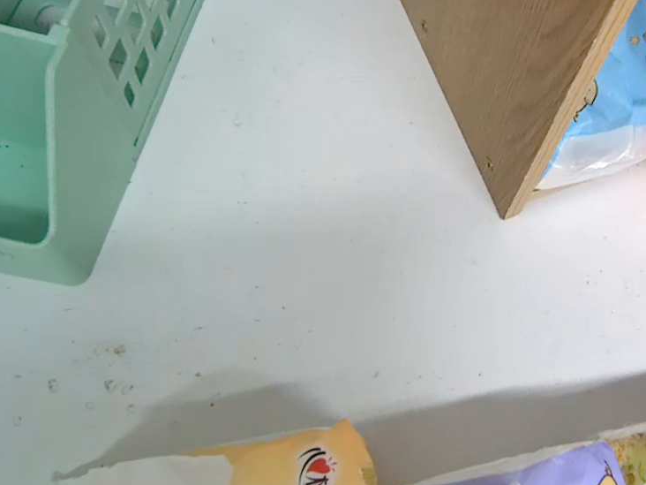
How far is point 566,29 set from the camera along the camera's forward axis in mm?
214

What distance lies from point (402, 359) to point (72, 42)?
0.187 meters

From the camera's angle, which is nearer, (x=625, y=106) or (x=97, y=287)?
(x=625, y=106)

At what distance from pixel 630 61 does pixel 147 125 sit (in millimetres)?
259

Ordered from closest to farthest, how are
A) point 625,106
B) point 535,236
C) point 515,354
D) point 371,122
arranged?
1. point 625,106
2. point 515,354
3. point 535,236
4. point 371,122

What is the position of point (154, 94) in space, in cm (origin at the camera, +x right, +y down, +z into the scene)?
(-8.2, -7.4, 35.8)

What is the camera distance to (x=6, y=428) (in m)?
0.305

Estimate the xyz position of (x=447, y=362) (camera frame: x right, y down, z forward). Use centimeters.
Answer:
(6.4, 5.8, 30.2)

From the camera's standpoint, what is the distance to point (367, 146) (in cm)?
35.1

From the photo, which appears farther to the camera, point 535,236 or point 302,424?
point 535,236

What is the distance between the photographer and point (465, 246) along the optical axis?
12.82 inches

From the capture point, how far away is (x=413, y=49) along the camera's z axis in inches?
14.84

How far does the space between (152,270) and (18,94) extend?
88mm

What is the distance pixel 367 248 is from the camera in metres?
0.328

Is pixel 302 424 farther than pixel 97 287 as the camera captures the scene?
No

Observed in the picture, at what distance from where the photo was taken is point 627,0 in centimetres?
18.2

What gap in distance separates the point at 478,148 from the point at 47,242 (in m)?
0.206

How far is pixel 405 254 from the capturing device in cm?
32.5

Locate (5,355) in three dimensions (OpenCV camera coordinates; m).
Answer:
(-0.130, 0.047, 0.317)

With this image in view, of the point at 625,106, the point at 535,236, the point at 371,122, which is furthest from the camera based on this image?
the point at 371,122

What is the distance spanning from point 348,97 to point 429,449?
0.194 metres

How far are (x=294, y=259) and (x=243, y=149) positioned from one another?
6.7cm

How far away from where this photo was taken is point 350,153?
1.150 ft
